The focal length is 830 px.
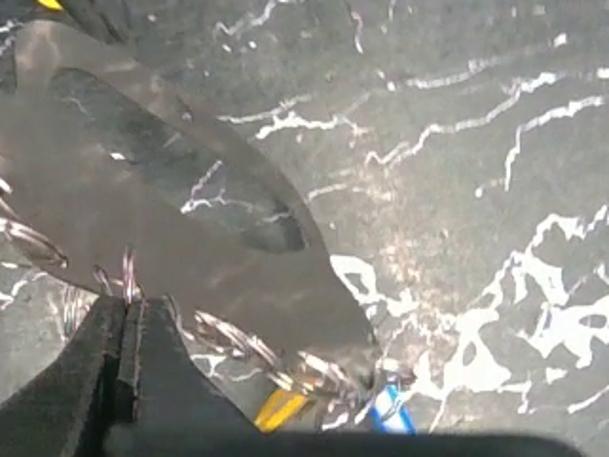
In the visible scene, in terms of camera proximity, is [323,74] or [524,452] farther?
[323,74]

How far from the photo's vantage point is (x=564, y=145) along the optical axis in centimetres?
29.9

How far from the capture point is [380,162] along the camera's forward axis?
0.973ft

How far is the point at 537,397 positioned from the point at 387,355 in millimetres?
52

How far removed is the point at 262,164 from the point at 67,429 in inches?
8.44

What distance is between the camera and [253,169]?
290 millimetres

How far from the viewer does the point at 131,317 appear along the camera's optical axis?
0.129 m

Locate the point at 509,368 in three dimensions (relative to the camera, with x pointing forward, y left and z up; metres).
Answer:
(0.299, -0.069, -0.048)

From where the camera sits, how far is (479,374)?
0.299 metres

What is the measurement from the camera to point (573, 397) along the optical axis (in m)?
0.300

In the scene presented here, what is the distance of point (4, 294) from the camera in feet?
0.957

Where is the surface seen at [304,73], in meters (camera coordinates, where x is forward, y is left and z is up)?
(0.295, 0.001, 0.055)

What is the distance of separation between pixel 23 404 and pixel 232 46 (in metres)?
0.221

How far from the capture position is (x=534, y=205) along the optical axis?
0.980ft

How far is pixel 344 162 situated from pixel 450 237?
0.045 m

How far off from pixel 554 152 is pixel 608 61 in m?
0.036

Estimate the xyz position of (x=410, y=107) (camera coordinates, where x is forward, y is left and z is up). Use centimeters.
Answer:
(29.7, -3.6, 4.3)

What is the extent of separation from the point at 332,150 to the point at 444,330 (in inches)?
2.91

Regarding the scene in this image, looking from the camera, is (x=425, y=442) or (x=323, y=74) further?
(x=323, y=74)

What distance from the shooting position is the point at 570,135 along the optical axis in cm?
29.9
